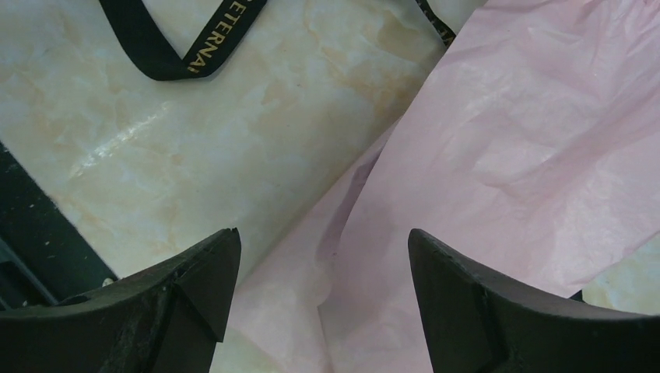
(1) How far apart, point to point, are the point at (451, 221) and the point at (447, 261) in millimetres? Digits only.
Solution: 88
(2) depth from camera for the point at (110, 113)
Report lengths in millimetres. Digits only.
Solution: 201
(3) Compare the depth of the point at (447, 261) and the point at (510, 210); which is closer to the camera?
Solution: point at (447, 261)
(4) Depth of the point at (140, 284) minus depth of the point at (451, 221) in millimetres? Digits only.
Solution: -100
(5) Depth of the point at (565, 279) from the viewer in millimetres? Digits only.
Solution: 207
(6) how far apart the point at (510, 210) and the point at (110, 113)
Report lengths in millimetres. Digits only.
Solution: 243
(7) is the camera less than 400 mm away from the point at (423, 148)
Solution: yes
